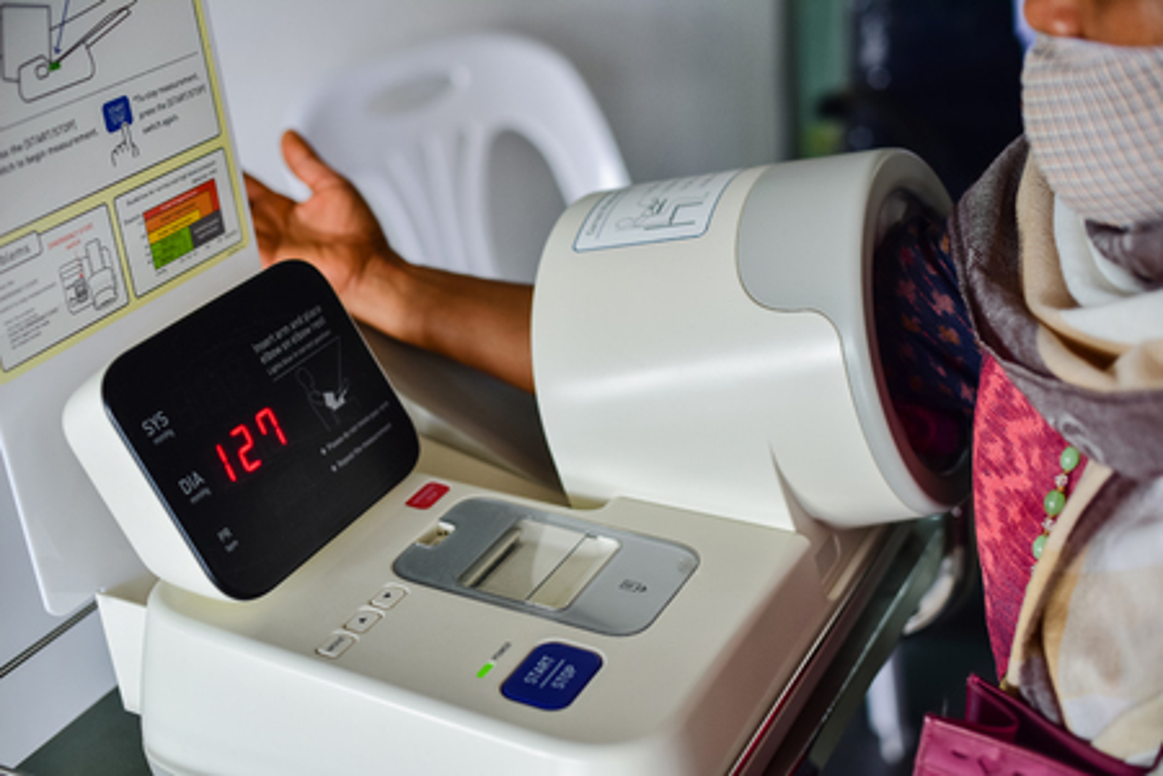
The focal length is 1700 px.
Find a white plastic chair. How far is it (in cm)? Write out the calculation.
Position in the image: (453, 140)
Opposite edges: (293, 125), (611, 135)
Span in pixels = √((611 − 293)² + (135 − 125)²) = 318 px
Physical span ≈ 34.0 cm
Depth = focal length × physical span ÷ span in pixels = 1700 × 34.0 ÷ 318 = 181.8 cm
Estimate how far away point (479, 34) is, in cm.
177.2
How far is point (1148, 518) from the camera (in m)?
0.998
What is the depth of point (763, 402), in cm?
113.2
